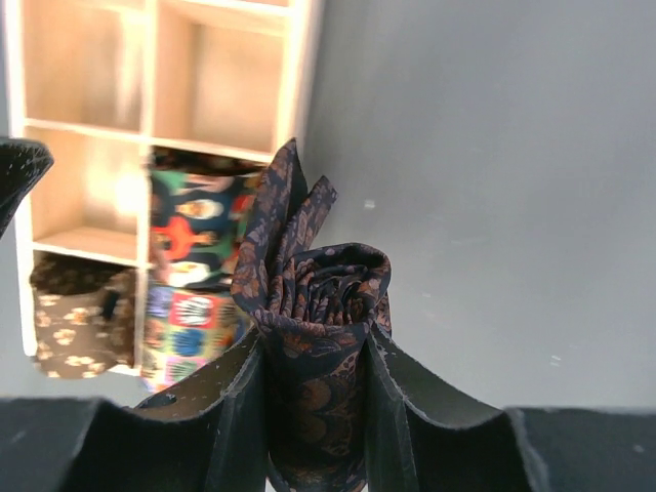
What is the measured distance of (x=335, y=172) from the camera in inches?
10.77

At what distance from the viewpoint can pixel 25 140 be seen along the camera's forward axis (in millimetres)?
183

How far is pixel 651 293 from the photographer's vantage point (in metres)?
0.282

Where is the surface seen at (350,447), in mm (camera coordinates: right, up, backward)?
(6, -57, -115)

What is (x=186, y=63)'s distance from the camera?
25.1 cm

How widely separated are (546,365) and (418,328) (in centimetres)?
10.3

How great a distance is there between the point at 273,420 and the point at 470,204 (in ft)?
0.707

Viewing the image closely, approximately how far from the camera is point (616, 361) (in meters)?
0.300

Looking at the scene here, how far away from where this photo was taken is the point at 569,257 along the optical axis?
0.279 metres

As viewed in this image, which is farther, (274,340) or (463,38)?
(463,38)

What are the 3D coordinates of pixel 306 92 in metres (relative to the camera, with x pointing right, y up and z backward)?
(-0.014, 0.102, -0.260)

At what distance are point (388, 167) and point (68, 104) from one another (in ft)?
0.690

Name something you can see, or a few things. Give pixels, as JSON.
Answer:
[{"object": "rolled dark paisley tie", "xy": [318, 308]}]

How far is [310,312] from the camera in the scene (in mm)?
138

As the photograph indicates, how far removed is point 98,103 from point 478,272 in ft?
0.947

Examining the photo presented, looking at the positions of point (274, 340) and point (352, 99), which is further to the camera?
point (352, 99)

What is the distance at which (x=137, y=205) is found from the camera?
0.292 metres

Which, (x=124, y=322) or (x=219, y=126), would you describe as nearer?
(x=124, y=322)
